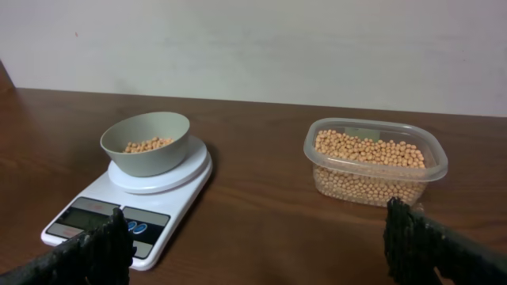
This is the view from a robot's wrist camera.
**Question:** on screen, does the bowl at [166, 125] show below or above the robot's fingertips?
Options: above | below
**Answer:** above

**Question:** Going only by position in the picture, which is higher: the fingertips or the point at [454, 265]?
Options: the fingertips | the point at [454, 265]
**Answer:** the fingertips

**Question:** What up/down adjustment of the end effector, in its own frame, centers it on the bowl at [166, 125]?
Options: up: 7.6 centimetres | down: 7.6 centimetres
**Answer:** down: 7.6 centimetres

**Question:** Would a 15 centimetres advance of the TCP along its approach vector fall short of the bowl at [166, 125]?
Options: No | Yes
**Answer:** Yes

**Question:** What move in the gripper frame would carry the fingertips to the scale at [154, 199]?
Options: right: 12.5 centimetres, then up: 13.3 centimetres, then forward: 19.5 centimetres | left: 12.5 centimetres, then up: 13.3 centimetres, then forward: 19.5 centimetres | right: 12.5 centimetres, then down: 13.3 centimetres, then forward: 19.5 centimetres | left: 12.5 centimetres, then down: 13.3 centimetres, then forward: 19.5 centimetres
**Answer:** left: 12.5 centimetres, then down: 13.3 centimetres, then forward: 19.5 centimetres

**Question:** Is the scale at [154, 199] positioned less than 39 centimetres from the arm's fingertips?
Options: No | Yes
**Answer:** Yes

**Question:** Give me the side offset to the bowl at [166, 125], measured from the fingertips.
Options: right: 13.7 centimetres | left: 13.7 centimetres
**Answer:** left: 13.7 centimetres

